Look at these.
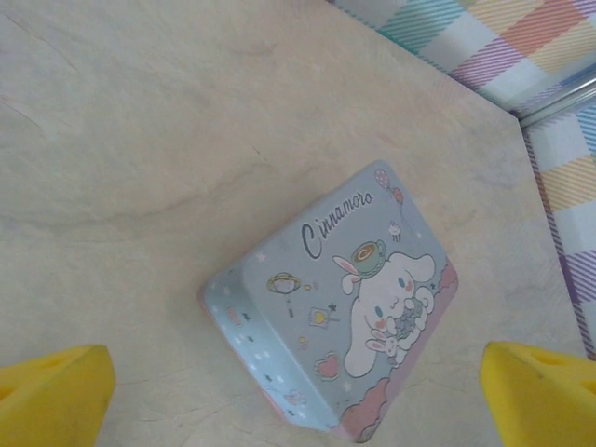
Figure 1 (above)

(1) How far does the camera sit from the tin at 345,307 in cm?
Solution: The depth at the tin at 345,307 is 23.3 centimetres.
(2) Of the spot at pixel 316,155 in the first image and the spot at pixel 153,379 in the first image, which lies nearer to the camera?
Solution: Looking at the spot at pixel 316,155 in the first image and the spot at pixel 153,379 in the first image, what sits nearer the lens is the spot at pixel 153,379 in the first image.
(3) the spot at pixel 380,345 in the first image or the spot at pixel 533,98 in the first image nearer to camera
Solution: Out of the spot at pixel 380,345 in the first image and the spot at pixel 533,98 in the first image, closest to the camera is the spot at pixel 380,345 in the first image.
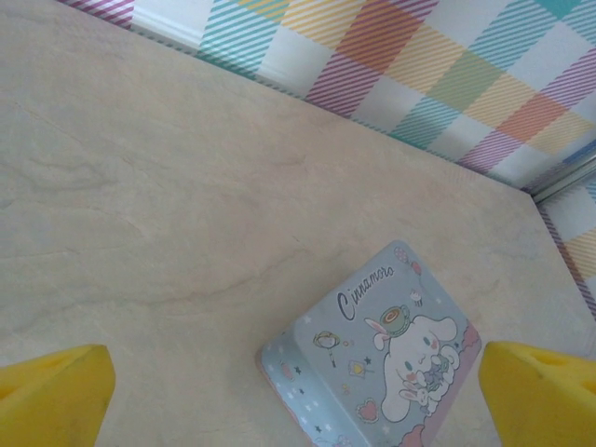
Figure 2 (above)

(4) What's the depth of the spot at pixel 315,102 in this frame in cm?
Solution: The spot at pixel 315,102 is at a depth of 59.0 centimetres.
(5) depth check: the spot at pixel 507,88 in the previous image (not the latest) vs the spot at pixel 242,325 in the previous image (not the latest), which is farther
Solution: Ranking the spot at pixel 507,88 in the previous image (not the latest) and the spot at pixel 242,325 in the previous image (not the latest) by depth, the farther comes out as the spot at pixel 507,88 in the previous image (not the latest).
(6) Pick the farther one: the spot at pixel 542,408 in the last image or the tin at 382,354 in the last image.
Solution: When the spot at pixel 542,408 in the last image and the tin at 382,354 in the last image are compared by camera distance, the farther is the tin at 382,354 in the last image.
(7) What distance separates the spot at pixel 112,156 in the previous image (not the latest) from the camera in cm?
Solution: The depth of the spot at pixel 112,156 in the previous image (not the latest) is 25.5 centimetres.
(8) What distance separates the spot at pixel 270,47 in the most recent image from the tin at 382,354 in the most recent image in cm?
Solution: Taking depth into account, the spot at pixel 270,47 in the most recent image and the tin at 382,354 in the most recent image are 42.7 centimetres apart.
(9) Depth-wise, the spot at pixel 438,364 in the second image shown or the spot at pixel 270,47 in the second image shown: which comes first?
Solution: Out of the spot at pixel 438,364 in the second image shown and the spot at pixel 270,47 in the second image shown, closest to the camera is the spot at pixel 438,364 in the second image shown.
